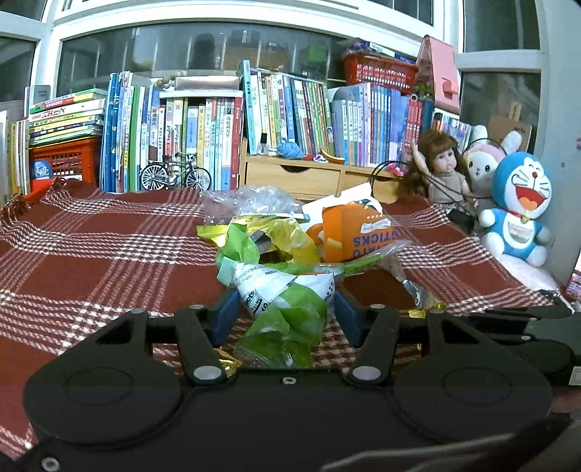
does the camera sit more than 9 cm from the green-and-white wrapper located at column 287, row 301
Reply YES or NO. -> YES
Give the depth of the doll located at column 443, row 170 relative to the camera. I need it in centimetres. No need to be exact. -> I'd say 59 cm.
is the spot at pixel column 185, row 147 more distant from the lens than the spot at pixel column 278, row 451
Reply YES or NO. -> YES
